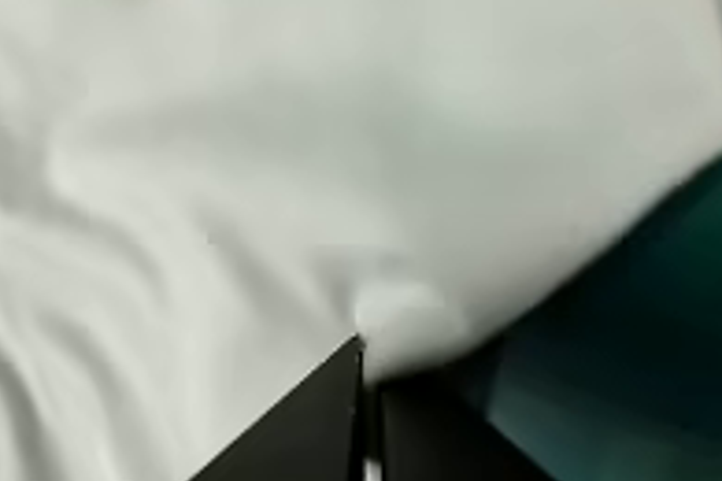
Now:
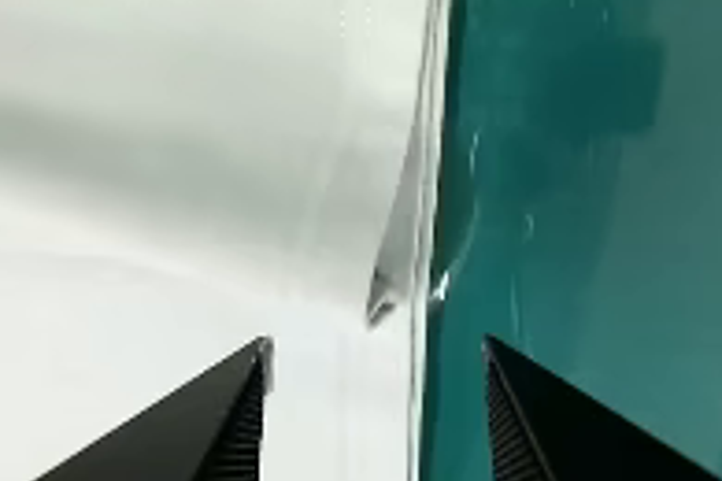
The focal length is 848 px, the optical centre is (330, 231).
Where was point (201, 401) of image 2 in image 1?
on the gripper
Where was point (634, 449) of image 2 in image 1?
on the gripper
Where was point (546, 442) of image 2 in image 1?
on the gripper
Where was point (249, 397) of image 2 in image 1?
on the gripper
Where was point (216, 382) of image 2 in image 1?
on the gripper
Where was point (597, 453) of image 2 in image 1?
on the gripper
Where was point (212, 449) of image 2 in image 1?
on the gripper
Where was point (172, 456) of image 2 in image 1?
on the gripper
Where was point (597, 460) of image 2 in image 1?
on the gripper
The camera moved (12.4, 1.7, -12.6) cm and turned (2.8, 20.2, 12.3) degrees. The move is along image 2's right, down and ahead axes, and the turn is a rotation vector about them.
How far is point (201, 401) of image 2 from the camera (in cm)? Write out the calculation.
In image 1: it moves with the camera, so can't triangulate
Depth ≈ 13.5 cm
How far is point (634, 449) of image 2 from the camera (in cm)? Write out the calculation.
In image 1: it moves with the camera, so can't triangulate
Depth ≈ 11.5 cm
